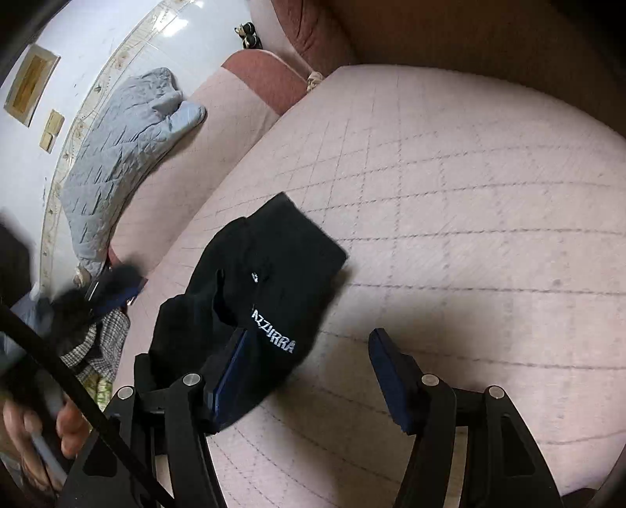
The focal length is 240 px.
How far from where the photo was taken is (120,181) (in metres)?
0.446

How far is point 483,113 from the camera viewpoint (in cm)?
13.2

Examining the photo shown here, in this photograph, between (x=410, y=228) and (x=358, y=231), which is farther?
(x=358, y=231)

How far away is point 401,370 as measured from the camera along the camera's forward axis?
0.249 ft

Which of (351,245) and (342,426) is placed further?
(351,245)

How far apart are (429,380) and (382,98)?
0.309 m

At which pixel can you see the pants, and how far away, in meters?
(270, 274), 0.156 meters

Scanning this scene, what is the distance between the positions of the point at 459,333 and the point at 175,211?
0.639 metres

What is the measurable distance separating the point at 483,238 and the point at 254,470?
214mm

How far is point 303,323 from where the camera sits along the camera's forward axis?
0.142 meters

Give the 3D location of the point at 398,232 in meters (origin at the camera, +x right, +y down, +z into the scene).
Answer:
(0.056, -0.023, 0.143)

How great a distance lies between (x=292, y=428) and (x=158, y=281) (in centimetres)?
51.9

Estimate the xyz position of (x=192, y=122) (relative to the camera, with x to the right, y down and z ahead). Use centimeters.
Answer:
(-25.8, -32.4, 41.5)

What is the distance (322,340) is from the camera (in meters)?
0.144

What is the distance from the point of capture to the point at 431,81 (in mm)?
198

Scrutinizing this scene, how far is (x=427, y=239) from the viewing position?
12.7 cm

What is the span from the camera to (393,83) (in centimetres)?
24.2

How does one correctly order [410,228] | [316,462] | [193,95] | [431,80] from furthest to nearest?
[193,95]
[431,80]
[410,228]
[316,462]

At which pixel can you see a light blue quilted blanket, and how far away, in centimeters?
(125, 156), 40.3 centimeters

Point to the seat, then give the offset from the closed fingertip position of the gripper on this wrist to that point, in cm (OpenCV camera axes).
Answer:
(470, 235), offset (8.7, -5.5, -2.0)
